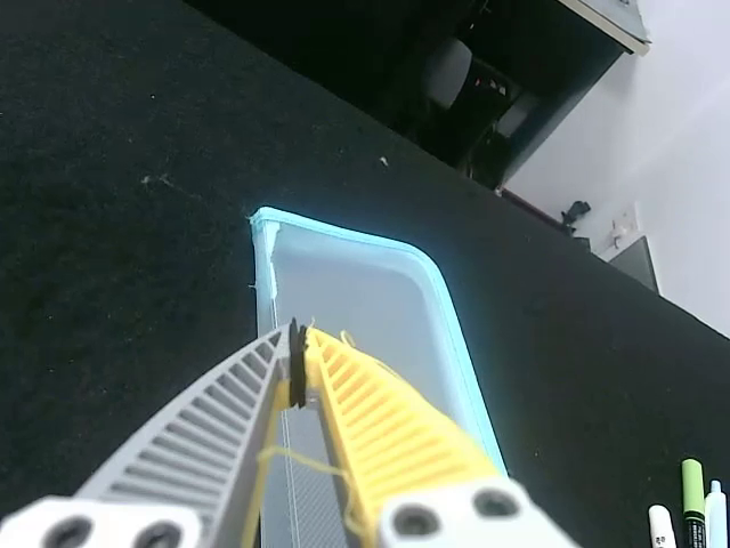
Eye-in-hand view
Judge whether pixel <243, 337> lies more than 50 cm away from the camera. no
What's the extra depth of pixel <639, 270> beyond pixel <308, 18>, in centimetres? 74.6 cm
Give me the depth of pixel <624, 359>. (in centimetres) 42.0 cm
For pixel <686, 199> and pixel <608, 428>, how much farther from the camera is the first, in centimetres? 97.9 cm
